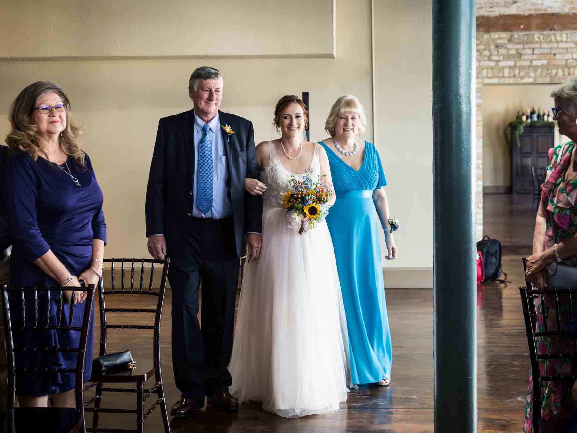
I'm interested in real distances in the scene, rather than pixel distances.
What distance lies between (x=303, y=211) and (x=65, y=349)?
166 centimetres

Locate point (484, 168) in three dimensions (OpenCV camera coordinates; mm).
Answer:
(6723, -1649, 21852)

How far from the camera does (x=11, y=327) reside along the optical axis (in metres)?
2.54

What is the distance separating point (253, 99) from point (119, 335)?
3.23m

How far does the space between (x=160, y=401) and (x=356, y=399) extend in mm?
1381

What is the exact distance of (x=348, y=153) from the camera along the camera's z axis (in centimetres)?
438

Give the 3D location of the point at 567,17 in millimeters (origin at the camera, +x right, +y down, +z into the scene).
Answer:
(4537, -3235, 10365)

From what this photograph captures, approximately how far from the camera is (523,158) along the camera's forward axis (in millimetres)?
20650

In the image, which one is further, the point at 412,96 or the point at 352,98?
the point at 412,96

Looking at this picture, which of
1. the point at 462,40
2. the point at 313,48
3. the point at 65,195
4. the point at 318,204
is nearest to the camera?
the point at 462,40

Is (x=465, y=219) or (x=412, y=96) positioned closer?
(x=465, y=219)

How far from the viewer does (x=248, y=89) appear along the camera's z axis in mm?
7423

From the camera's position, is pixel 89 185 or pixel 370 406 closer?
pixel 89 185

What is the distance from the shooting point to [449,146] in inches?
96.8

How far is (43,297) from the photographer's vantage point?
2860 millimetres

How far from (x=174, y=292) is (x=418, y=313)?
3.26m

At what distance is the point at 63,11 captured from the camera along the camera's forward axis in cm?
720

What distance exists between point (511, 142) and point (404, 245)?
14956 mm

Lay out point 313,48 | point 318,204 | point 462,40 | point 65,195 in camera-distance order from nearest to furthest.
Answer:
point 462,40 < point 65,195 < point 318,204 < point 313,48

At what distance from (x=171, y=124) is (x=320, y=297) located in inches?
53.9

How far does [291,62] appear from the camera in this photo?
7.37 meters

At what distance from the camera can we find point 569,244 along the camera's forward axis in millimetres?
2713

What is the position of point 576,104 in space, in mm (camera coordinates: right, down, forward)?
(1176, -458, 2607)
